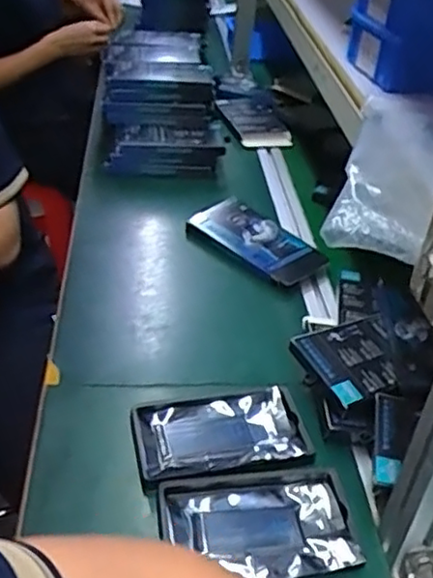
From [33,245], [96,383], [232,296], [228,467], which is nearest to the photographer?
[228,467]

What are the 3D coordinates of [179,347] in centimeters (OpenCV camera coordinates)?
(-4.1, 6.4, 70.2)

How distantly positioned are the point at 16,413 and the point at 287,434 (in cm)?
57.5

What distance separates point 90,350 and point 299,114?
72.9 cm

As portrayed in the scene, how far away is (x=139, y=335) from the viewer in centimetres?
71.7

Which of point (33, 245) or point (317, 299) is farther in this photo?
point (33, 245)

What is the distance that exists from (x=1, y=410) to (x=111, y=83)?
1.779 feet

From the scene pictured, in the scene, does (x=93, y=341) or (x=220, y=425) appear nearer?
(x=220, y=425)

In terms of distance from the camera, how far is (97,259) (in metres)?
0.802

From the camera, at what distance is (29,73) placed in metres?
1.327

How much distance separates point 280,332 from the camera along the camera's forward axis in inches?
28.19

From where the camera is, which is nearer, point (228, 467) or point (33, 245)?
point (228, 467)

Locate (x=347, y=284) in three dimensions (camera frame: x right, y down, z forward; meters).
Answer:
(0.158, -0.005, 0.771)

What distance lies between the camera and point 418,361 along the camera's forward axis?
601 mm

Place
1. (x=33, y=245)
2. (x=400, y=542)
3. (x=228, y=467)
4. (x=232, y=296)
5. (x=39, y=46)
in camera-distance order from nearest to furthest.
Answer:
(x=400, y=542) < (x=228, y=467) < (x=232, y=296) < (x=33, y=245) < (x=39, y=46)

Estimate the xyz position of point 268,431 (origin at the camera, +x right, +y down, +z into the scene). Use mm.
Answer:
(50, 137, 612)

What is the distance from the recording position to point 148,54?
3.557 ft

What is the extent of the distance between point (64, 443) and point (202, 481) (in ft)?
0.474

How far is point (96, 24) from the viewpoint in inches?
51.23

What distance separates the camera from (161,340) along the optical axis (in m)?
0.710

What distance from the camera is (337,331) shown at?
0.655 metres

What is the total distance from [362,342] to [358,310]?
93 mm

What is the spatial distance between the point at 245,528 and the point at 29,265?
2.083 ft
